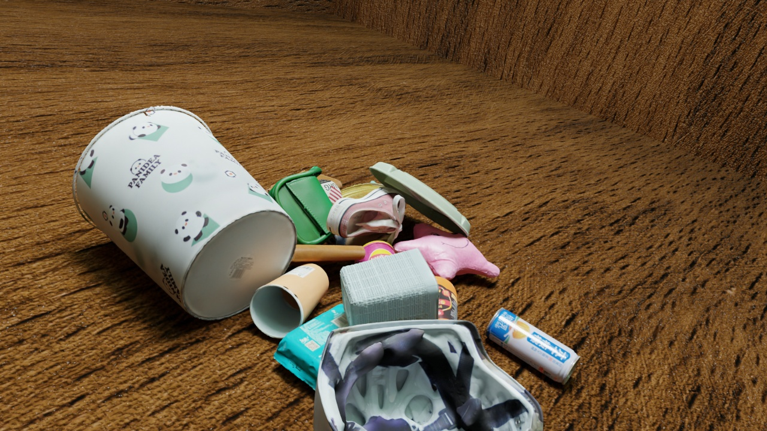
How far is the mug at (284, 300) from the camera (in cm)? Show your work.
Edge pixels: (255, 324), (326, 273)
Actual size: about 12.7 cm
Size in pixels = sqrt((326 - 255)^2 + (324 - 273)^2) = 87 px
Focal length: about 550 px
Depth = focal length * actual size / size in pixels = 550 * 12.7 / 87 = 80.3 cm
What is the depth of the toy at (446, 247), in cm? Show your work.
Edge pixels: (414, 225), (497, 276)
Actual size: about 17.7 cm
Size in pixels = sqrt((497 - 414)^2 + (276 - 225)^2) = 97 px
Depth = focal length * actual size / size in pixels = 550 * 17.7 / 97 = 100.4 cm
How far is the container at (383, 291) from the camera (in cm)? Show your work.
Edge pixels: (341, 286), (437, 286)
Actual size: about 12.7 cm
Size in pixels = 437 - 341 = 96 px
Depth = focal length * actual size / size in pixels = 550 * 12.7 / 96 = 72.8 cm
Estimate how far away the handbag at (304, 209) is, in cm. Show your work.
Edge pixels: (292, 175), (318, 244)
Actual size: about 12.8 cm
Size in pixels = sqrt((318 - 292)^2 + (244 - 175)^2) = 74 px
Depth = focal length * actual size / size in pixels = 550 * 12.8 / 74 = 95.1 cm
